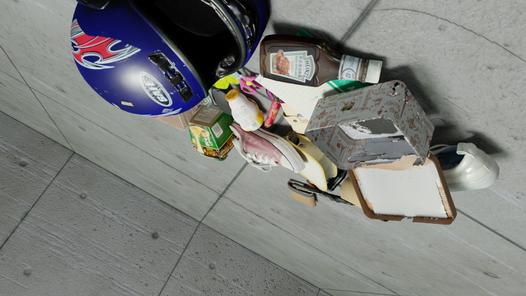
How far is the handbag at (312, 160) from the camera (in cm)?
94.9
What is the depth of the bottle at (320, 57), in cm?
61.5
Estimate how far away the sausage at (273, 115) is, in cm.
87.3
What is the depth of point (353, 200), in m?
0.890
